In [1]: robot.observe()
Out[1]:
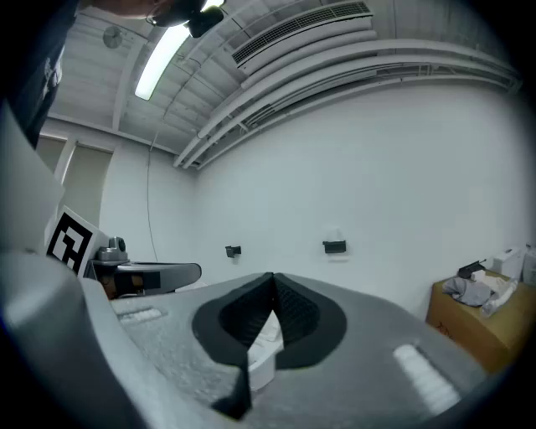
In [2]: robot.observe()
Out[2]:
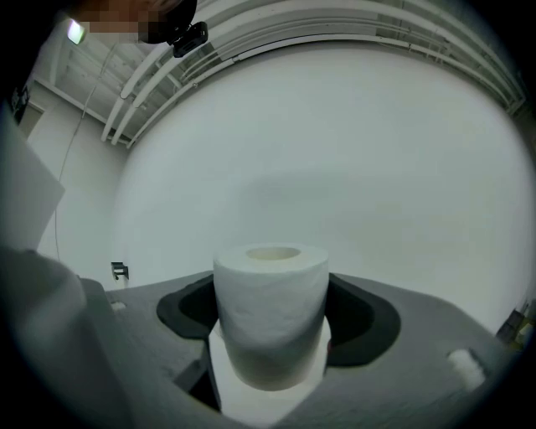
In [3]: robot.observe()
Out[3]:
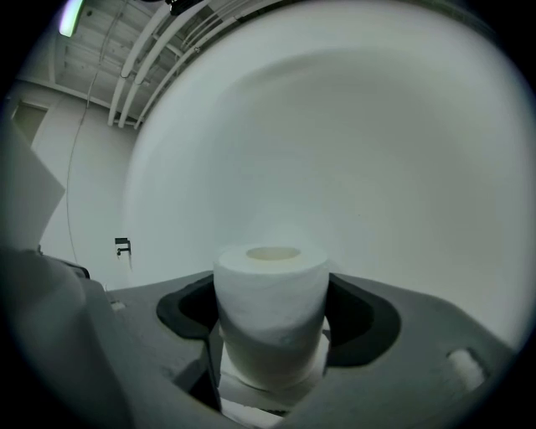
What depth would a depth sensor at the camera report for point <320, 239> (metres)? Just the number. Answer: 0.12
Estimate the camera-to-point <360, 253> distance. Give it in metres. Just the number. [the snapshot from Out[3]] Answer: 0.10
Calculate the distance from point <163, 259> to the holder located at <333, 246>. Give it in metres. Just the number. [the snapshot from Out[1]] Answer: 2.31
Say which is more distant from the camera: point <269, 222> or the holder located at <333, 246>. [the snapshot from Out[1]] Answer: point <269, 222>
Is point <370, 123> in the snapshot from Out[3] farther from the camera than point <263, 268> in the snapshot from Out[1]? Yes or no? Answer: No.
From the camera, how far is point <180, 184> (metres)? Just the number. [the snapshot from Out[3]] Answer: 0.24
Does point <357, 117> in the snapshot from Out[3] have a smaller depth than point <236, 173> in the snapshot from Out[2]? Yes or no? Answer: Yes.
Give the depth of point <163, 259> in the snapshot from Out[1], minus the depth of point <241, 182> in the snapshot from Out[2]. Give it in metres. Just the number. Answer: 1.21
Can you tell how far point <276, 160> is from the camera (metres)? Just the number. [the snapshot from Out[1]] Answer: 1.34
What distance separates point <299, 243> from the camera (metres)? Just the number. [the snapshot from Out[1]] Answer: 1.11
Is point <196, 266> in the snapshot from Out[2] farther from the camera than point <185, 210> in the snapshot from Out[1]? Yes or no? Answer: No.
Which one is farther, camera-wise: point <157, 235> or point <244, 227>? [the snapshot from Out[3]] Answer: point <157, 235>
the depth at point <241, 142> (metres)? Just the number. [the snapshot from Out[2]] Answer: 0.39
